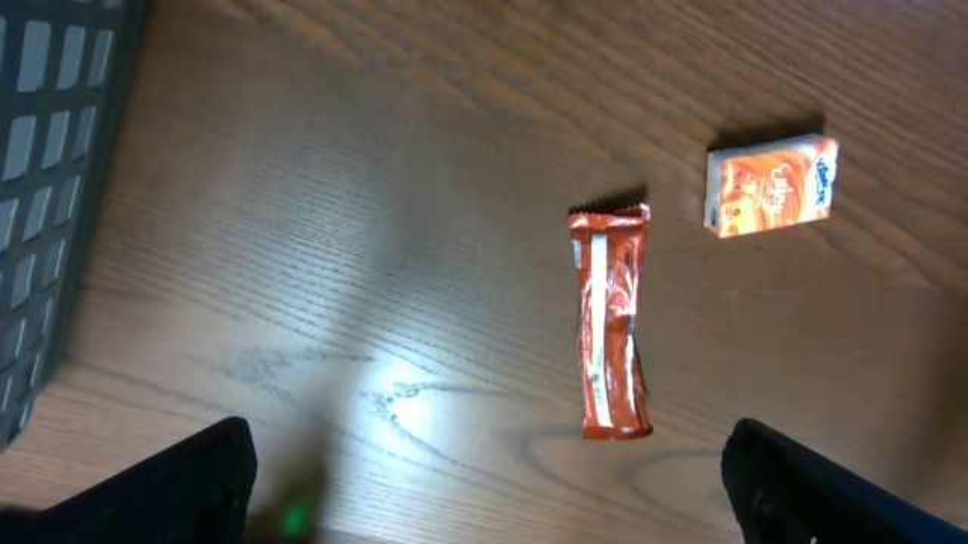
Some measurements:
**Question:** In the direction the gripper is pointing, how far off is the orange packet near column 772, row 179? [millimetres] Use a full sentence.
**Answer:** The fingertips would draw even with the orange packet near column 772, row 179 after a forward move of 221 millimeters.

**Question:** Is the orange packet near column 772, row 179 positioned to the left or right of the gripper in this frame? Use a full sentence.
**Answer:** To reach the orange packet near column 772, row 179, the hand has to go right.

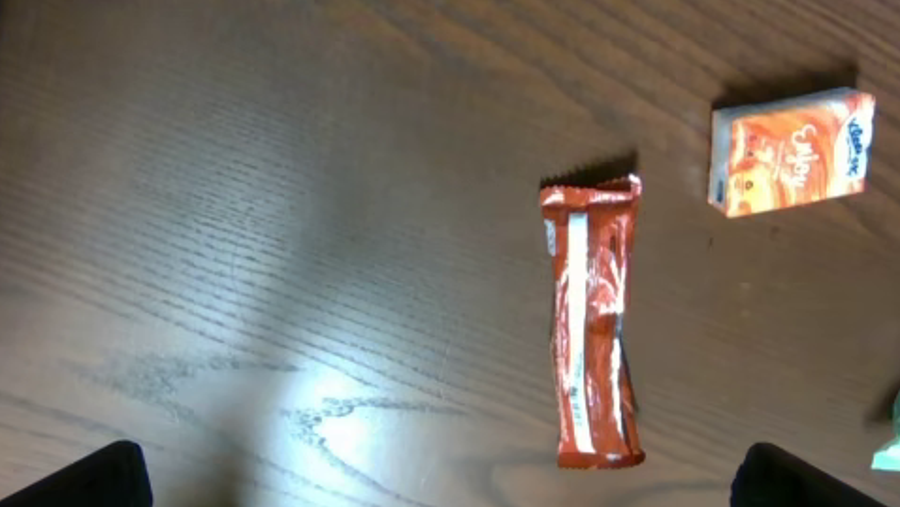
**Question:** In the direction the gripper is pointing, how far off is the orange packet near column 793, row 144? [millimetres] Use a full sentence.
**Answer:** The fingertips would draw even with the orange packet near column 793, row 144 after a forward move of 221 millimeters.

**Question:** Is the orange packet near column 793, row 144 positioned to the left or right of the gripper in this frame? Use a full sentence.
**Answer:** To reach the orange packet near column 793, row 144, the hand has to go right.

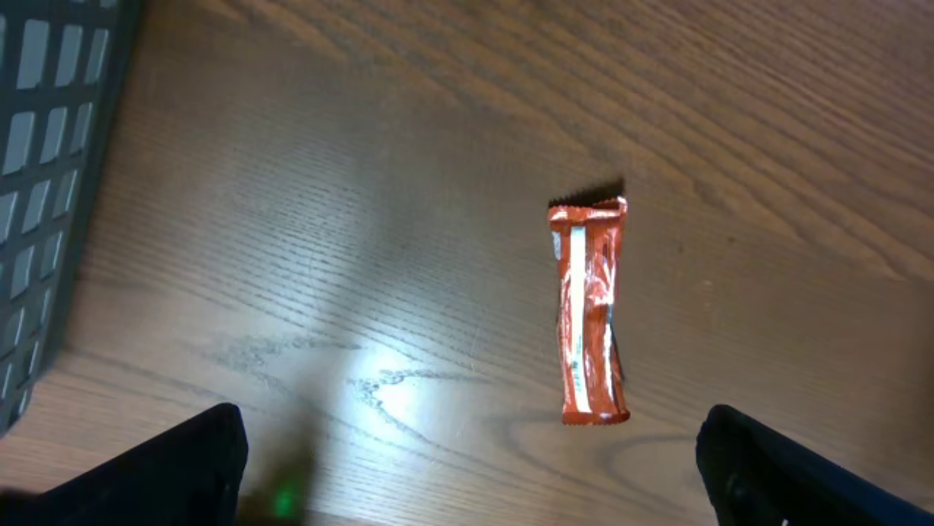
**Question:** In the direction the gripper is pointing, how far off is the orange packet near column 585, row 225? [millimetres] Use a full sentence.
**Answer:** The fingertips would draw even with the orange packet after a forward move of 224 millimeters.

**Question:** Is the orange packet positioned to the left or right of the gripper in this frame? Use a full sentence.
**Answer:** To reach the orange packet, the hand has to go right.

